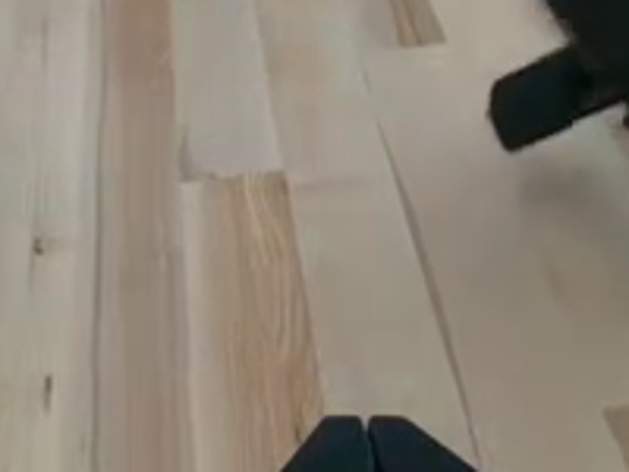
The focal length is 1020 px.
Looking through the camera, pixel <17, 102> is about 0.491 metres away.
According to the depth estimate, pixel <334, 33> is 0.516 metres from the camera.
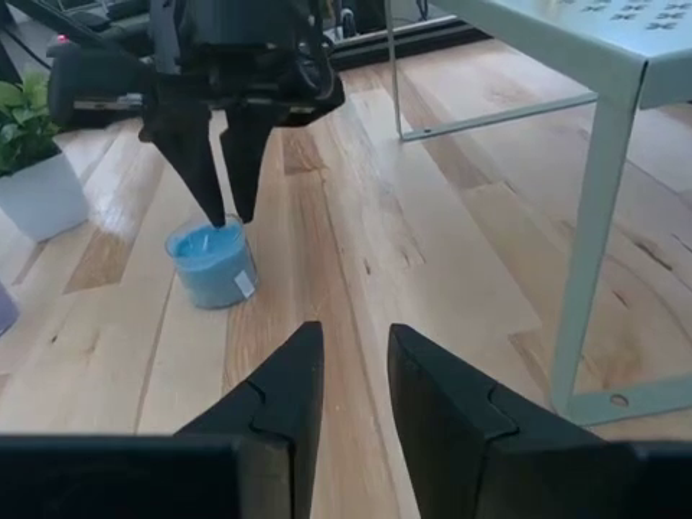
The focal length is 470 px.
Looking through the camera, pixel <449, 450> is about 0.071 metres away.
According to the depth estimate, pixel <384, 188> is 0.397 metres from the camera.
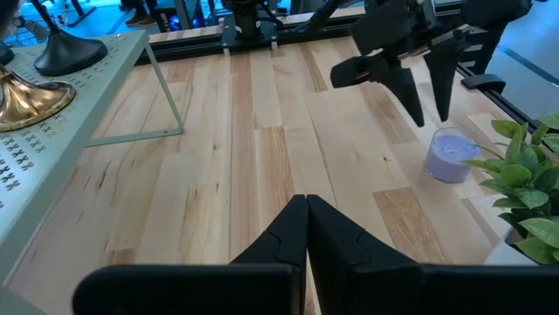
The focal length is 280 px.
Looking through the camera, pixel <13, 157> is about 0.186 metres away.
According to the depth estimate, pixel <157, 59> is 0.648 metres from the camera.
